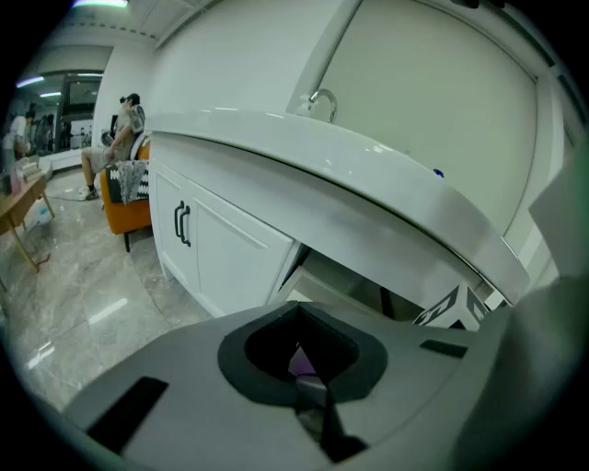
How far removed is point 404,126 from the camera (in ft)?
1.484

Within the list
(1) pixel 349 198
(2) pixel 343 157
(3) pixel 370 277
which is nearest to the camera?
(2) pixel 343 157

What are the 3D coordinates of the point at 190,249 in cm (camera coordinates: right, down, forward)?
(-30.9, 4.7, 34.4)

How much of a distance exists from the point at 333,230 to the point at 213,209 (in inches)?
9.04

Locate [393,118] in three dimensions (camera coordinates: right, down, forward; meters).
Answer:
(0.457, -0.546, 0.462)

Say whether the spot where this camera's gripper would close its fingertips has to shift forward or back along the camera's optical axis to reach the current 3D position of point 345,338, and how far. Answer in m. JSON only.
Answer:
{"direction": "back", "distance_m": 0.056}

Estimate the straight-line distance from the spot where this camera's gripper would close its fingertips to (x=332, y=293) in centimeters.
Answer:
15.3

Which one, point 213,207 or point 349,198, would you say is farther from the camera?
point 213,207

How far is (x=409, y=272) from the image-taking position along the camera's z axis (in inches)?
5.81

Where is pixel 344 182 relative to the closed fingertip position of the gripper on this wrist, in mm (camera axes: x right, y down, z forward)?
(35, -99, 7)

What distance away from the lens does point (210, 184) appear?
0.232 metres

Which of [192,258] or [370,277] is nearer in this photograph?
[370,277]

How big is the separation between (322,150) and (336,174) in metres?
0.026

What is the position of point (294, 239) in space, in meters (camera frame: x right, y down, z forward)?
(-0.002, 0.009, 0.203)

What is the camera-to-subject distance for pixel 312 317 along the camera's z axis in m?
0.083

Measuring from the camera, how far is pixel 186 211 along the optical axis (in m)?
0.284

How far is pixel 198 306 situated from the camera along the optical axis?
1.875 ft

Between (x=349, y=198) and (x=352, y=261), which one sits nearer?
(x=349, y=198)

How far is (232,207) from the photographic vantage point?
0.226m

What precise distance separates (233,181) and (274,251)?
133mm

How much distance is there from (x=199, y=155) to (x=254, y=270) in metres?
0.256

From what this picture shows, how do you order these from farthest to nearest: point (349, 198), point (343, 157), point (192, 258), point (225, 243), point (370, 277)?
point (192, 258) > point (225, 243) > point (370, 277) > point (349, 198) > point (343, 157)

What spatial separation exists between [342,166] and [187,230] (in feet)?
1.292

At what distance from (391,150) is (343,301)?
241mm

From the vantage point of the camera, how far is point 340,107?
53.5 cm

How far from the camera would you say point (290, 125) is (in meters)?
0.117

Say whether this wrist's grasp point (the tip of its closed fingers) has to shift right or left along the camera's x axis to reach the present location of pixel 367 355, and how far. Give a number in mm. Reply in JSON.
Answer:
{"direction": "right", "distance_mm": 21}
